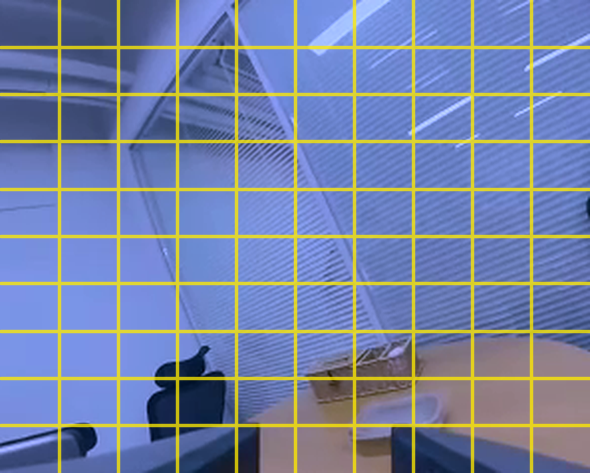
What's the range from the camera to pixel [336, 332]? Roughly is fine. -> approx. 44 in
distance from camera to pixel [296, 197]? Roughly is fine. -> approx. 46 in
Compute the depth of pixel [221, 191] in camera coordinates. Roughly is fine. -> approx. 57 in
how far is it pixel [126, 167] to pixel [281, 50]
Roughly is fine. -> approx. 55 in
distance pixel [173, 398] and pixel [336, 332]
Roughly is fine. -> approx. 35 in
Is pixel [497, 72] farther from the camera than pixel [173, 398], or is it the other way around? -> pixel [173, 398]
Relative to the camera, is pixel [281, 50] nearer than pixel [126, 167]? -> yes
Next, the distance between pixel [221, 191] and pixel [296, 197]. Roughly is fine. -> approx. 18 in
